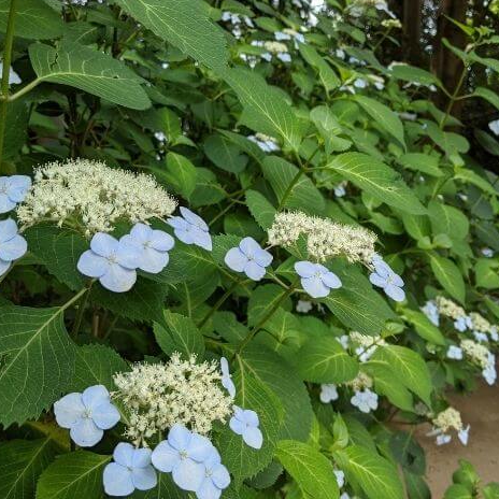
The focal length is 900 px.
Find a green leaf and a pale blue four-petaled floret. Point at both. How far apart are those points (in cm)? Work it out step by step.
Green leaf: at (6, 367), depth ≈ 52.5 cm
Pale blue four-petaled floret: at (87, 414), depth ≈ 51.4 cm
Gap in the image plane ≈ 5.5 cm
Depth gap = 52.5 − 51.4 = 1.1 cm
Distance = √(gap in the image plane² + depth gap²) = √(5.5² + 1.1²) = 5.6 cm
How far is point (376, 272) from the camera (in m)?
0.659
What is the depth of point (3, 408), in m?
0.503
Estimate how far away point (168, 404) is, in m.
0.524
